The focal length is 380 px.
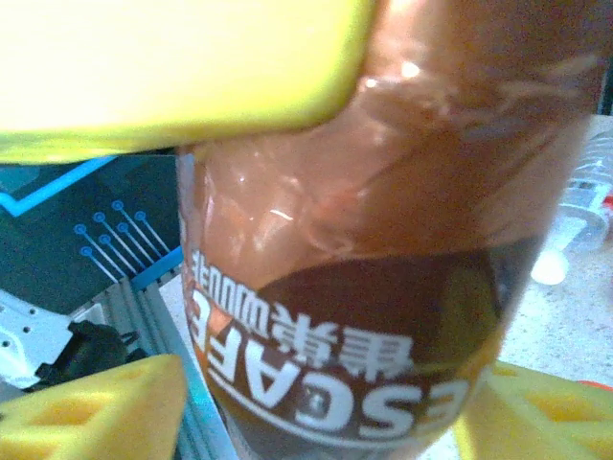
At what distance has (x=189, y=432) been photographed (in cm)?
43.2

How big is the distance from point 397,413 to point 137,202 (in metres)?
0.701

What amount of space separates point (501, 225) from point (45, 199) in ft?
2.334

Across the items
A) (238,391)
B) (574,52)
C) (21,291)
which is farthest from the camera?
(21,291)

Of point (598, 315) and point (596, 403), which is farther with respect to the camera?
point (598, 315)

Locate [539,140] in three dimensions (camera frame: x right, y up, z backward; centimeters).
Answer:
(3.1, 1.2, -5.0)

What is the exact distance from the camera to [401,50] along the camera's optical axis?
0.043 metres

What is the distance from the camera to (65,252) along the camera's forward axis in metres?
0.645

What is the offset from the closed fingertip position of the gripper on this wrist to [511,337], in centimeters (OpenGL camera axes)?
(20.4, -7.0, -28.1)

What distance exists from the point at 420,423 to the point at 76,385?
0.213 feet

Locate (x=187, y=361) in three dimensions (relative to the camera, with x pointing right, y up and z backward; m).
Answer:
(-0.164, -0.174, -0.509)

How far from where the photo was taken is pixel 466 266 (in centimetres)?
5.4

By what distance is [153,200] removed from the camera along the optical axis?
69.2 cm

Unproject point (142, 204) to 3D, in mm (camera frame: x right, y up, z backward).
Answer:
(-303, 54, -684)

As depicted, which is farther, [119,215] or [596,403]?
[119,215]

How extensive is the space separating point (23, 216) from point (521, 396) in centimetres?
72.1

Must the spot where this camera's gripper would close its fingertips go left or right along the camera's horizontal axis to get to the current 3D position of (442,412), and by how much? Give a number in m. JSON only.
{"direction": "right", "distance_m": 0.022}

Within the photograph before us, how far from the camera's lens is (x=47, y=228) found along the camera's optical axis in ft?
2.024

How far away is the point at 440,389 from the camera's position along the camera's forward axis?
0.202ft

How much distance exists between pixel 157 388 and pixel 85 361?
0.366 meters

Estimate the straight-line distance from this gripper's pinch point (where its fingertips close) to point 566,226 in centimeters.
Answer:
40.2

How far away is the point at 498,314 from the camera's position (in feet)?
0.197

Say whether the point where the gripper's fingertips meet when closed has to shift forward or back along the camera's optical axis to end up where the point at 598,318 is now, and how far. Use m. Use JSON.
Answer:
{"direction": "forward", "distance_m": 0.265}

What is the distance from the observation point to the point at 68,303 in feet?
2.236

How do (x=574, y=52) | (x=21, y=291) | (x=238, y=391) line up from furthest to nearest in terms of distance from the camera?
1. (x=21, y=291)
2. (x=238, y=391)
3. (x=574, y=52)

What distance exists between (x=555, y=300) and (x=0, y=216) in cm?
76.5

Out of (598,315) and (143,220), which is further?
(143,220)
